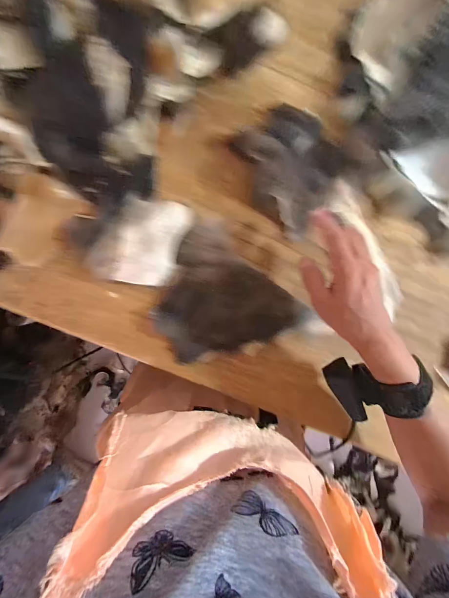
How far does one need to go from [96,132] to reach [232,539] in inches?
15.80

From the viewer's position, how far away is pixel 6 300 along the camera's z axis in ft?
1.081

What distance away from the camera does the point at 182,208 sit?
1.056 ft

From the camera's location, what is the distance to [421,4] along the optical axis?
361 millimetres

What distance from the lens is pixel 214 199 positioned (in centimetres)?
37.0

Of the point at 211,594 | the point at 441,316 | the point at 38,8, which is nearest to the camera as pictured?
the point at 211,594

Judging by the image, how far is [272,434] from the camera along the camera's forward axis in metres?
0.309

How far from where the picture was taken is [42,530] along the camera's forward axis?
18.5cm

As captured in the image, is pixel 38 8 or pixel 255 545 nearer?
pixel 255 545

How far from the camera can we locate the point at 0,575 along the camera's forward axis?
0.160m

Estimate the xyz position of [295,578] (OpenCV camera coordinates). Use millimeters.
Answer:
(42, 166, 165)

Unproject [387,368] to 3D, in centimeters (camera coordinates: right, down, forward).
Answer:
(15.4, 6.6, 26.2)

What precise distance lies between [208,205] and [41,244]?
207 mm

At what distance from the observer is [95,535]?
173mm

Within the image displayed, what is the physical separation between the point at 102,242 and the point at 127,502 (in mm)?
248

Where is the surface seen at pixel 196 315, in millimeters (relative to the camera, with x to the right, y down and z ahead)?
(-34, 20, 340)

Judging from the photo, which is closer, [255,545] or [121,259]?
[255,545]

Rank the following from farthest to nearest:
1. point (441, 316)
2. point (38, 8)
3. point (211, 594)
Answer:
point (441, 316) → point (38, 8) → point (211, 594)

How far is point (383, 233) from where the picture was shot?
378 mm

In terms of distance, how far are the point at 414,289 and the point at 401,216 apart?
10.1 cm

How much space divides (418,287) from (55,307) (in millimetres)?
471

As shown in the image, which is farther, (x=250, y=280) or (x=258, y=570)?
(x=250, y=280)

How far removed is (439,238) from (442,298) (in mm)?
81
